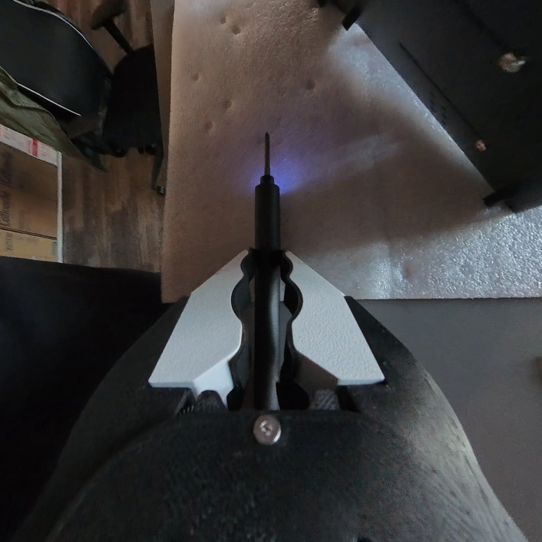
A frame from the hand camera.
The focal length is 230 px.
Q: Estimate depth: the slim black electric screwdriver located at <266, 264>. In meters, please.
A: approximately 0.141m
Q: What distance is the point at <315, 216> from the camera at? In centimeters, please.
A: approximately 15.6cm
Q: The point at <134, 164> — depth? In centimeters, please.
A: approximately 178.4cm
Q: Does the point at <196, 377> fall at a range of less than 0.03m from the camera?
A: no
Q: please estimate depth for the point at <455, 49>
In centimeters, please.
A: approximately 7.5cm
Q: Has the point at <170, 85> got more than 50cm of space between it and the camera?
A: no
